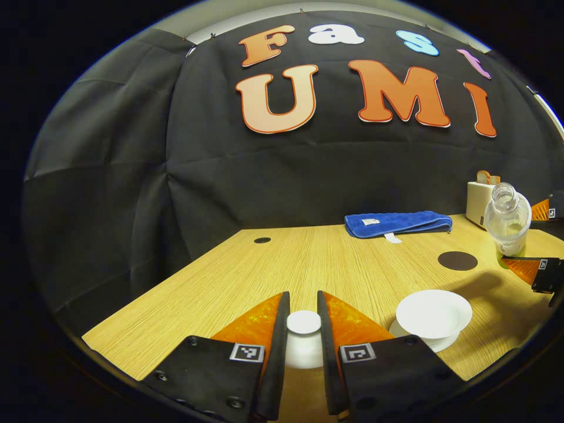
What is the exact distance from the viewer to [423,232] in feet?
1.49

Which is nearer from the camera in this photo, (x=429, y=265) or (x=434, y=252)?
(x=429, y=265)

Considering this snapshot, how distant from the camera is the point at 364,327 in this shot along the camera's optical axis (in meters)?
0.08

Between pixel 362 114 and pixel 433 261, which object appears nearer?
pixel 433 261

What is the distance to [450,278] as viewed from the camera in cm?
21.3

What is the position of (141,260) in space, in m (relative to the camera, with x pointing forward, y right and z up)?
(0.494, -0.492, -0.184)

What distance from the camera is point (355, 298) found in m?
0.25

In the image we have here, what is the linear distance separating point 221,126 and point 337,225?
0.61m

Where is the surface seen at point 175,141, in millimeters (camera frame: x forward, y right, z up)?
(613, -427, 314)

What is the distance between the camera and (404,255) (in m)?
0.35

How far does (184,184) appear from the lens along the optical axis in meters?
0.66

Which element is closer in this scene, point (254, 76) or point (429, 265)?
point (429, 265)

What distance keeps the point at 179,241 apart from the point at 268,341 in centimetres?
73.6

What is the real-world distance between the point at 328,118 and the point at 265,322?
647 mm

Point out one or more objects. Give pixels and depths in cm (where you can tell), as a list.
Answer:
- white teacup lid (304, 347): 7.3 cm
- white toaster (479, 202)
- wooden table (278, 264): 41.4 cm
- open white teacup (433, 313)
- folded blue towel (398, 223): 50.6 cm
- uncapped water bottle (506, 220)

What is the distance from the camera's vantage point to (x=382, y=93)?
0.46m

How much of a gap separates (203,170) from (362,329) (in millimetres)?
721

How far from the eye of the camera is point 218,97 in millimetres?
583
